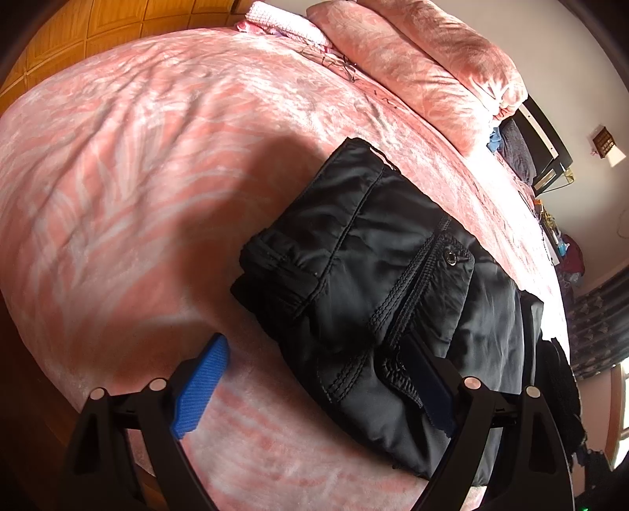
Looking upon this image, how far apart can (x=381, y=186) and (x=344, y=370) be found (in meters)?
0.12

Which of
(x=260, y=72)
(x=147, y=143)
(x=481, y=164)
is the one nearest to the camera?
(x=147, y=143)

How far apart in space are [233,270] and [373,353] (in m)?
0.09

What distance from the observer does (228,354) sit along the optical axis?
10.7 centimetres

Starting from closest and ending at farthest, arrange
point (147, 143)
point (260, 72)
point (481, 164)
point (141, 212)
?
1. point (141, 212)
2. point (147, 143)
3. point (260, 72)
4. point (481, 164)

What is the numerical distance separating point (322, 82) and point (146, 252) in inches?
15.26

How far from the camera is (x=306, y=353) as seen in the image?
0.310 feet

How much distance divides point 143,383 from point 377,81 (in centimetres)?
72.6

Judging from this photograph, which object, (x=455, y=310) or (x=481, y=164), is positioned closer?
(x=455, y=310)

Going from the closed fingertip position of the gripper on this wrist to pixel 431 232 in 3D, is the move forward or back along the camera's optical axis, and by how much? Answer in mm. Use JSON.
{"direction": "forward", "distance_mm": 25}

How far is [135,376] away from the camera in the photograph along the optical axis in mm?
81

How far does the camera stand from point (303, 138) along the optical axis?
21.0 centimetres

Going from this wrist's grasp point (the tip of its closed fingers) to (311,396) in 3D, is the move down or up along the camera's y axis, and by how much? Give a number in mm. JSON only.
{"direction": "down", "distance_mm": 33}

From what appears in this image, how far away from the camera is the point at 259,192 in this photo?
16.0 centimetres

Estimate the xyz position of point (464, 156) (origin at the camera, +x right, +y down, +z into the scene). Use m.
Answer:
(0.403, -0.297, 0.504)

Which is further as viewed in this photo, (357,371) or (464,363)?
(464,363)

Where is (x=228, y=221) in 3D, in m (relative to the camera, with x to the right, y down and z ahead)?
(-0.053, -0.028, 0.141)

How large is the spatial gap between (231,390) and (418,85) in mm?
680

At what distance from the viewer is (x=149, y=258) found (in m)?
0.11

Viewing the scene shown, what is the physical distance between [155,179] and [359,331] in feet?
0.52

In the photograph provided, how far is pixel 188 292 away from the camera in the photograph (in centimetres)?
11.2

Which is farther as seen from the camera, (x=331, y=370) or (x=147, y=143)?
(x=147, y=143)

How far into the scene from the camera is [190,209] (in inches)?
5.19

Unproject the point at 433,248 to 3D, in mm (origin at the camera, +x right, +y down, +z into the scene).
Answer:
(82, -13, 151)

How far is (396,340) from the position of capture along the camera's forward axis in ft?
0.39

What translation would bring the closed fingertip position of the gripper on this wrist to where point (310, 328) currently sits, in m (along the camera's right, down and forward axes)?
(-0.001, -0.009, -0.032)

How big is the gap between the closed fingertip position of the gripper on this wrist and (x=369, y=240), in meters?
0.06
